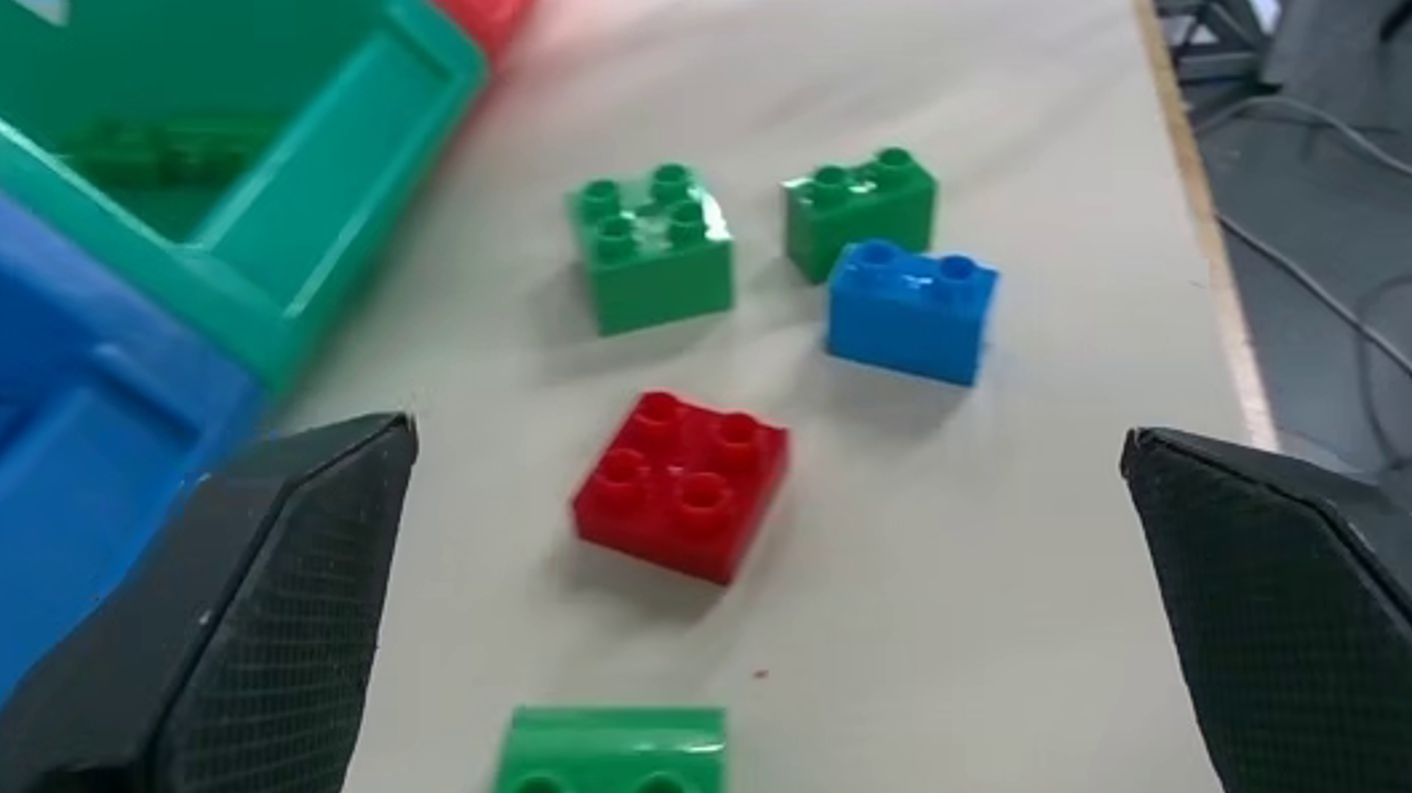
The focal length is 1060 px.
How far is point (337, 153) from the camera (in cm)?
22.1
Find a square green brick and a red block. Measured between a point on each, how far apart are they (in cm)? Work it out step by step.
Square green brick: at (652, 238), depth ≈ 23.7 cm
Red block: at (681, 487), depth ≈ 19.1 cm
Gap in the image plane ≈ 5.2 cm
Depth gap = 23.7 − 19.1 = 4.6 cm
Distance = √(gap in the image plane² + depth gap²) = √(5.2² + 4.6²) = 6.9 cm
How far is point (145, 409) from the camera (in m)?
0.170
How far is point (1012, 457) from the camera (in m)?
0.212
